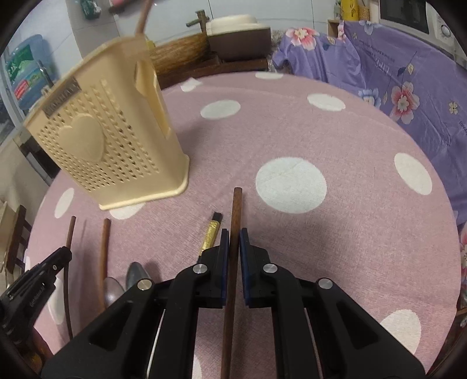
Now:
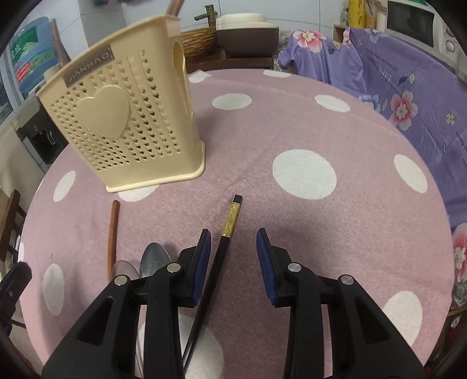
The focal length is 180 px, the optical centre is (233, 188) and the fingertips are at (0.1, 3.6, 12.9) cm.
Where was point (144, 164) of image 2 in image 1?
[128, 184]
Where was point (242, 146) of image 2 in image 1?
[226, 158]
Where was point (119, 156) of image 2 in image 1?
[105, 177]
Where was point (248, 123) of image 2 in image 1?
[235, 132]
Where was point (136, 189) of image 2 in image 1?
[125, 207]
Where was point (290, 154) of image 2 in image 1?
[276, 163]
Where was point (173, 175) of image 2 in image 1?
[157, 193]
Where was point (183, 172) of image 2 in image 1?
[165, 189]
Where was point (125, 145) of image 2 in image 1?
[108, 168]
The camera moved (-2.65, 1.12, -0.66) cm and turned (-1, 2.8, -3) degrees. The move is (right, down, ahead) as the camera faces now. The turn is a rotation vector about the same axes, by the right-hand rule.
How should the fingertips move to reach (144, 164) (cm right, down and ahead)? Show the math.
In image 1: (128, 184)
Lens distortion: too large to triangulate
Depth ≈ 16.3 cm
Right of the camera ≈ -8.9 cm
Down from the camera ≈ -2.4 cm
Offset = (right, down, depth) - fingertips = (-8.9, -2.4, 16.3) - (0.1, 3.6, 12.9) = (-9.0, -6.0, 3.4) cm
Between the fingers? no
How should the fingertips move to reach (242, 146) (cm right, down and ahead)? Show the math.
In image 1: (226, 158)
Lens distortion: small
Without the rotation = (226, 158) rotated by (1, -2.8, 3) degrees = (219, 154)
Parallax in x = 219 - 242 = -23 px
Pixels from centre = 219 - 233 = -14 px
Depth = (focal length × move right - pixels from centre × move ahead) / parallax = (180 × (-2.65) - (-14) × (-0.66)) / (-23) = (-477 - 9.24) / (-23) = -486.24 / (-23) = 21.1 cm
Right of the camera = (x - centre x) × depth / focal length = (242 - 233) × 21.1 / 180 = 1.1 cm
Down from the camera = (y - centre y) × depth / focal length = (146 - 188) × 21.1 / 180 = -4.9 cm
Offset = (right, down, depth) - fingertips = (1.1, -4.9, 21.1) - (0.1, 3.6, 12.9) = (1.0, -8.5, 8.2) cm
Between the fingers? no
